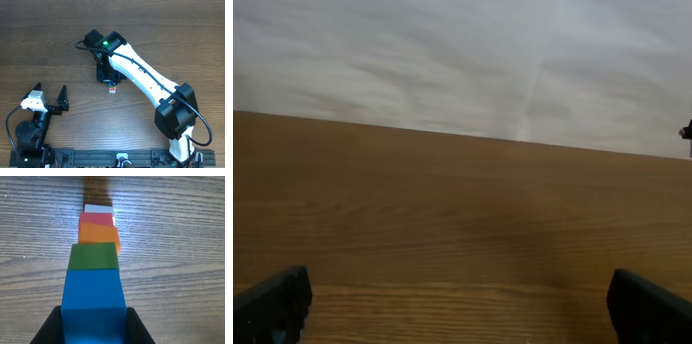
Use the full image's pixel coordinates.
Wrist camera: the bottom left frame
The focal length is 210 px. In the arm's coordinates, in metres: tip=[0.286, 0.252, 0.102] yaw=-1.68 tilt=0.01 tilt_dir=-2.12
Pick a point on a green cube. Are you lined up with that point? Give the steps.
Green cube: at (94, 256)
Spot straight below the gripper: (96, 316)
Gap right in the picture ≈ -0.001 m
Gap up in the picture ≈ 0.019 m
Picture right, in the arm's axes = (cos(yaw), sin(yaw)) = (cos(-1.68), sin(-1.68)) = (-0.109, -0.994)
Picture up, in the arm's axes = (-sin(yaw), cos(yaw)) = (0.994, -0.109)
Move = gap right * picture right + gap up * picture up = -0.001 * (-0.109, -0.994) + 0.019 * (0.994, -0.109) = (0.019, -0.001) m
Goal = tip + move = (0.286, 0.252) + (0.019, -0.001) = (0.305, 0.251) m
Length of the move = sqrt(0.019^2 + (-0.001)^2) = 0.019 m
Lined up (within 0.02 m)? 0.019 < 0.02, so yes
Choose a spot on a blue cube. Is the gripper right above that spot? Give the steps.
Blue cube: at (94, 301)
Spot straight below the gripper: (96, 316)
Gap right in the picture ≈ -0.001 m
Gap up in the picture ≈ 0.017 m
Picture right, in the arm's axes = (cos(yaw), sin(yaw)) = (cos(-1.68), sin(-1.68)) = (-0.109, -0.994)
Picture up, in the arm's axes = (-sin(yaw), cos(yaw)) = (0.994, -0.109)
Move = gap right * picture right + gap up * picture up = -0.001 * (-0.109, -0.994) + 0.017 * (0.994, -0.109) = (0.017, -0.001) m
Goal = tip + move = (0.286, 0.252) + (0.017, -0.001) = (0.303, 0.251) m
Length of the move = sqrt(0.017^2 + (-0.001)^2) = 0.017 m
Lined up (within 0.02 m)? 0.017 < 0.02, so yes
